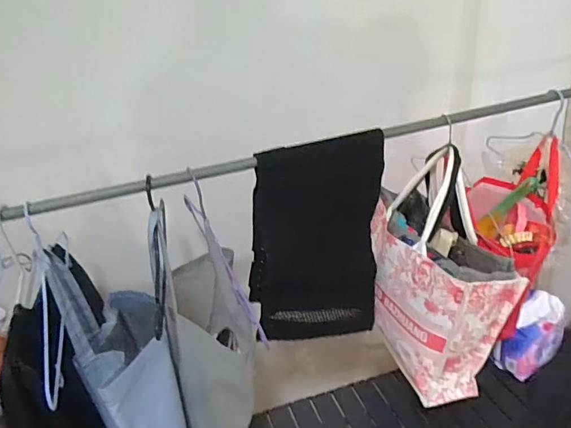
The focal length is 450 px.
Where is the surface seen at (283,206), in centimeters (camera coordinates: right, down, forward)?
(-0.5, -1.4, 86.8)

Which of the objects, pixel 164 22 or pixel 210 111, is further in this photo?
pixel 210 111

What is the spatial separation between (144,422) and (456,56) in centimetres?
110.8

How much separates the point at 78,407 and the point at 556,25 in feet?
4.612

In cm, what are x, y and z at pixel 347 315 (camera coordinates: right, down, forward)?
(13.5, 22.7, 101.6)

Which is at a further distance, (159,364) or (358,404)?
(358,404)

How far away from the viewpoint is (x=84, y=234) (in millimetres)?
1063

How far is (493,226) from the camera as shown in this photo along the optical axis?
1.121 meters

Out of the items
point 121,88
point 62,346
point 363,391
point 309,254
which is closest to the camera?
point 62,346

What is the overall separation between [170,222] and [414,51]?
78.8cm

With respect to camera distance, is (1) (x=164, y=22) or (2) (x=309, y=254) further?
(1) (x=164, y=22)

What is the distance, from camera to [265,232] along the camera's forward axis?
0.878m

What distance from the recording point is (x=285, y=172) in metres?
0.841

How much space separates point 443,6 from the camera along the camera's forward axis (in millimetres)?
1158

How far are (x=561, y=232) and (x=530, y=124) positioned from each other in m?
0.339

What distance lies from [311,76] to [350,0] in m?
0.215

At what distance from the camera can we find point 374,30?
4.052 feet

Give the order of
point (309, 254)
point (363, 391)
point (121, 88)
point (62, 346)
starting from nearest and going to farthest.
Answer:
point (62, 346)
point (309, 254)
point (121, 88)
point (363, 391)

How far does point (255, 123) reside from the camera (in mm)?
1295

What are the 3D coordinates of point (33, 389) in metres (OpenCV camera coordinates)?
(-0.383, 0.268, 0.657)

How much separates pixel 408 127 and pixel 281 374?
34.50 inches

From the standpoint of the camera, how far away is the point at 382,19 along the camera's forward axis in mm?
1218

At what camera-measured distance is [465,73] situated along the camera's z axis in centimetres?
120.5
